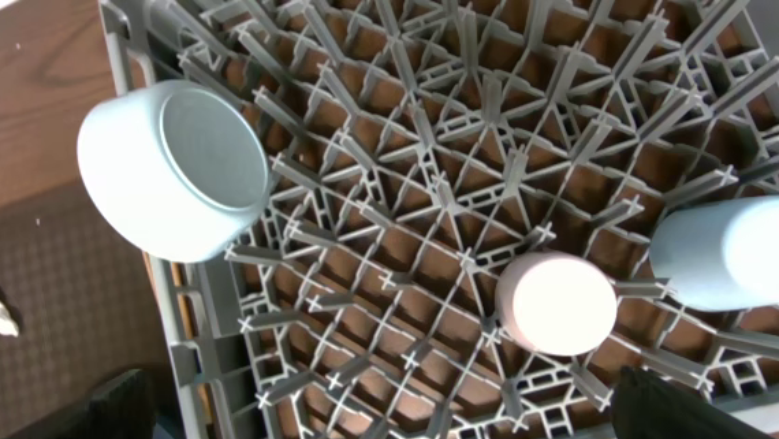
[request] How wide is the white bowl at column 170, row 151 from the gripper's point of view? Measure in centimeters.
[reply] 10.9 centimeters
[request] Range to the white bowl at column 170, row 151? Measure in centimeters.
[reply] 24.3 centimeters
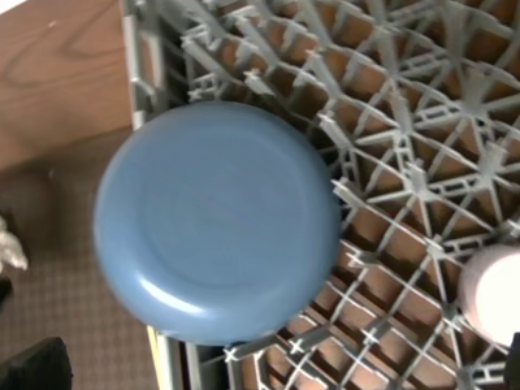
[request] How wide is the blue plate at column 215, row 220 from the gripper's point of view? Measure in centimeters.
[reply] 17.8 centimeters
[request] Range to the blue plate at column 215, row 220? Measure in centimeters.
[reply] 30.1 centimeters
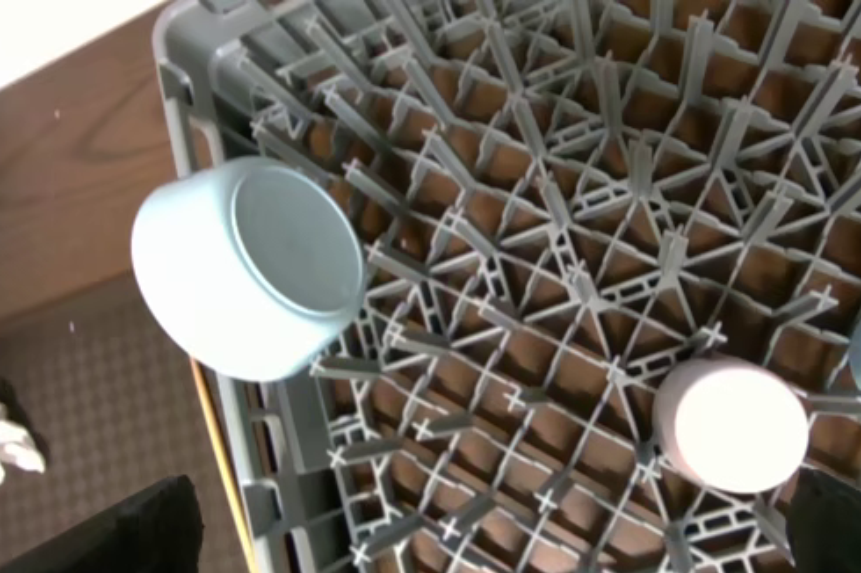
[request] Range to the white bowl at column 248, row 262? Measure in centimeters.
[reply] 25.5 centimeters
